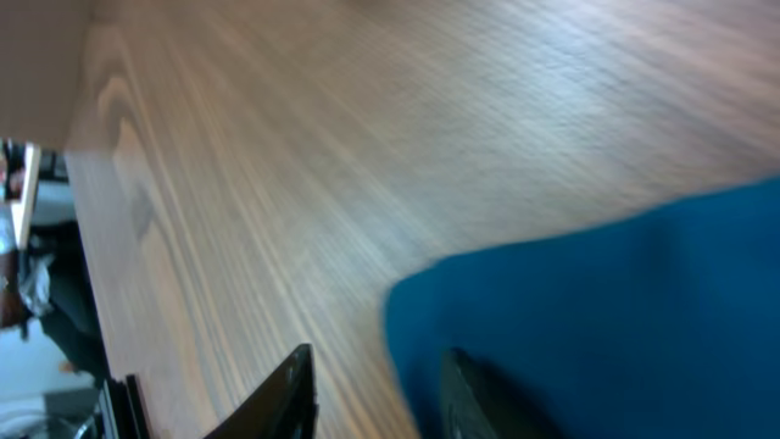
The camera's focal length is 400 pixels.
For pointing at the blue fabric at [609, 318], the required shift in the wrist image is up.
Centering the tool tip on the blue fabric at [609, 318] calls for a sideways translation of 5.0 centimeters right.
